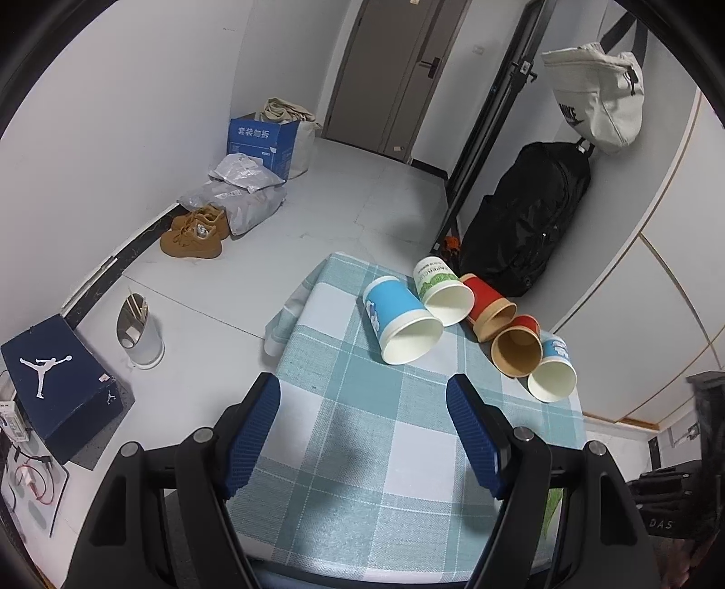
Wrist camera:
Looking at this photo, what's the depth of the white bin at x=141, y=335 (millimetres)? about 499 mm
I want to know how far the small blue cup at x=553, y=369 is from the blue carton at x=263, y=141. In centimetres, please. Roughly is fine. about 135 cm
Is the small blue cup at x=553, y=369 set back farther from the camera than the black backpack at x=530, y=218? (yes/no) no
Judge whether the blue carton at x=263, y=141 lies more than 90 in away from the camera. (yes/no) no
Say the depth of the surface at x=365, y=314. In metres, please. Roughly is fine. about 0.34 m
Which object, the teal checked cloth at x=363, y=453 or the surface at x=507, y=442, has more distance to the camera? the teal checked cloth at x=363, y=453
